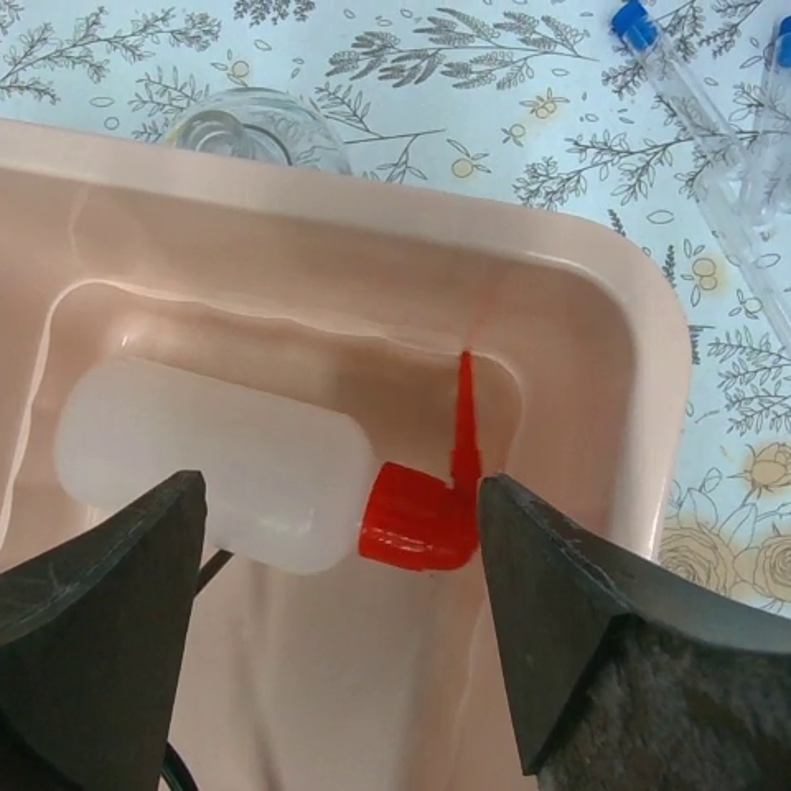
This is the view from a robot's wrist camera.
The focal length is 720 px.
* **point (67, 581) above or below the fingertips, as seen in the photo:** below
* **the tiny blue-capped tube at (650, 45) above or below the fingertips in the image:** above
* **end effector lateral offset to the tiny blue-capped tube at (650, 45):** right by 12.7 centimeters
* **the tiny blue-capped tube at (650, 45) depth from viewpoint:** 29.3 centimeters
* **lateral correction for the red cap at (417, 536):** right by 2.5 centimeters
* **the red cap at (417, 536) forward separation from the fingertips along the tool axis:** 3.7 centimeters
